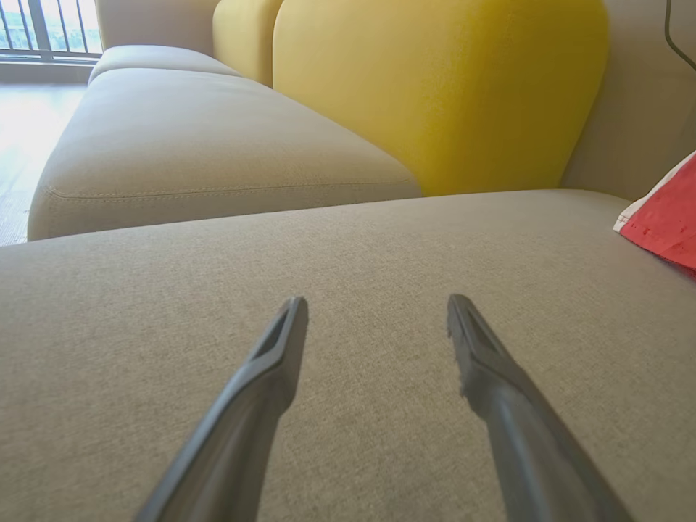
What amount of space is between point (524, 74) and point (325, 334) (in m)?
0.61

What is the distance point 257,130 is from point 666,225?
59.4 cm

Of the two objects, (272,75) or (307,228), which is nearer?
(307,228)

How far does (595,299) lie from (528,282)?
0.156 ft

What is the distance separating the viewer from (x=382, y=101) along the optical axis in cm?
77.8

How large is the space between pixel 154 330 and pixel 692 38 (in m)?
0.83

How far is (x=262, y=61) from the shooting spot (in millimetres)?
1511

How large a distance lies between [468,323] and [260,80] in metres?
1.70

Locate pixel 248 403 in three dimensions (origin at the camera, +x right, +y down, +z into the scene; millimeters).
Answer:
(-20, 29, 73)

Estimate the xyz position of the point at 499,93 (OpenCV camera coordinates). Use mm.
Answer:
(252, -279, 582)

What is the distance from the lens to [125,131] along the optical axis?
563 millimetres

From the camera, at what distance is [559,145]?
0.68m

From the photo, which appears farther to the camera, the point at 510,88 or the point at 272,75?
the point at 272,75

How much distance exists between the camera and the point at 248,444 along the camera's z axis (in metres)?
0.07

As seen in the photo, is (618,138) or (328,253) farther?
(618,138)

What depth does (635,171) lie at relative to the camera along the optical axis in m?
0.62

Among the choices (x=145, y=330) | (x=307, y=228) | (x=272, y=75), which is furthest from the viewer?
(x=272, y=75)

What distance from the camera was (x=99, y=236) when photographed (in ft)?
0.91

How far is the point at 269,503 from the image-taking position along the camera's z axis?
4.53 inches

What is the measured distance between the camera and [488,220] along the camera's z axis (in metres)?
0.35

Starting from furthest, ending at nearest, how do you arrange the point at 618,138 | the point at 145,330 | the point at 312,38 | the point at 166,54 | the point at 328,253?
the point at 166,54 → the point at 312,38 → the point at 618,138 → the point at 328,253 → the point at 145,330

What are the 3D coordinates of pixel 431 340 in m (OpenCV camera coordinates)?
(0.045, 0.043, 0.188)

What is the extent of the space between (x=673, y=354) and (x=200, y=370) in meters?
0.27
